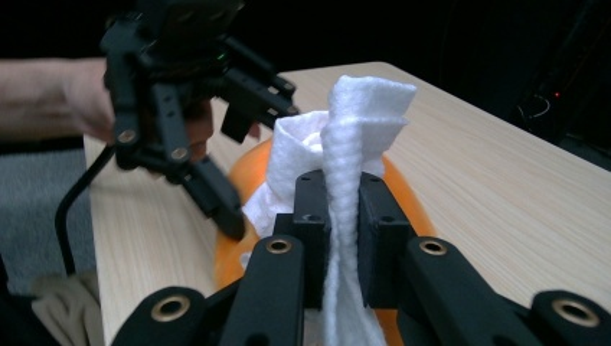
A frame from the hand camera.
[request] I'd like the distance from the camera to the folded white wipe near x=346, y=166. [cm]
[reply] 9cm
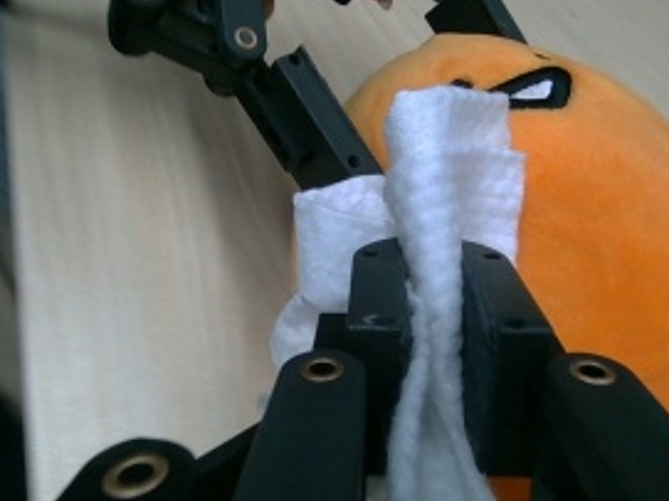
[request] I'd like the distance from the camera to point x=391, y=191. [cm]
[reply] 10cm
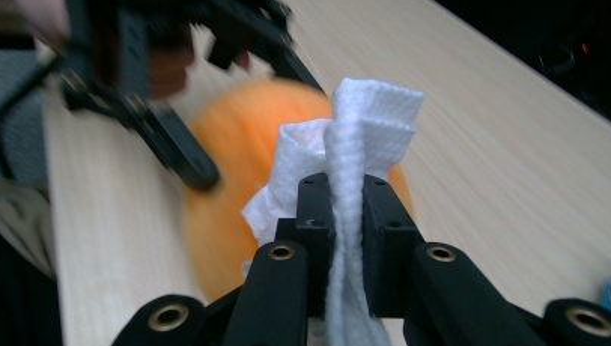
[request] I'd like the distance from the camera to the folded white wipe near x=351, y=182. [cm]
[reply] 9cm
